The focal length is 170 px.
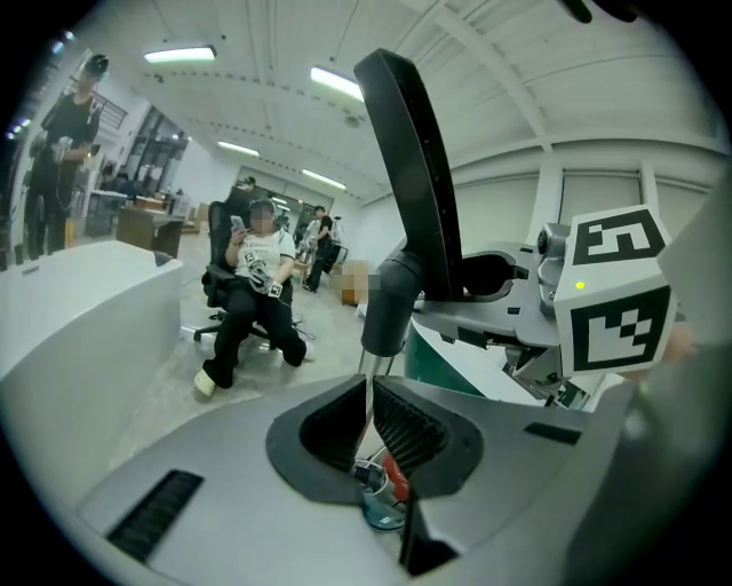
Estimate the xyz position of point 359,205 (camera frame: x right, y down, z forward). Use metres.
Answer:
(-0.285, -2.660, 5.143)

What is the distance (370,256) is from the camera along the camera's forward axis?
13.696 ft

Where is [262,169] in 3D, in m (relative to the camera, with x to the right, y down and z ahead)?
(-3.123, -3.520, 4.014)

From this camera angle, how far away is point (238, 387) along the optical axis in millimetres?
809

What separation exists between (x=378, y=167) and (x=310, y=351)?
12.594ft

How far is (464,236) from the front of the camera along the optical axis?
2.076 meters

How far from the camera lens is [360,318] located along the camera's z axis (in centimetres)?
278.0

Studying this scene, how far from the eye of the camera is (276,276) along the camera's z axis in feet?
3.524

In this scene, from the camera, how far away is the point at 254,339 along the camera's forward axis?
128.6cm

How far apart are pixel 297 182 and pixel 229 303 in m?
5.097

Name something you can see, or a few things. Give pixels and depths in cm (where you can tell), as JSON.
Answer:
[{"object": "thin silver wand", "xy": [370, 385]}, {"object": "wheeled chair", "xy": [220, 235], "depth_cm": 91.0}]

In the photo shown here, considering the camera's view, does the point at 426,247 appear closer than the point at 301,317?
Yes

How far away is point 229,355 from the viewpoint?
773 millimetres

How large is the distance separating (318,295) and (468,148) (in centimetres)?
337.9

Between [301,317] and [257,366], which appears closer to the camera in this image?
[257,366]

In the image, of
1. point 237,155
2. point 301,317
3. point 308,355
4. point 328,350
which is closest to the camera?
point 308,355

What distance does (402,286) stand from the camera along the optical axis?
121 mm

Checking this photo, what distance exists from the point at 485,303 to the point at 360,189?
5461mm
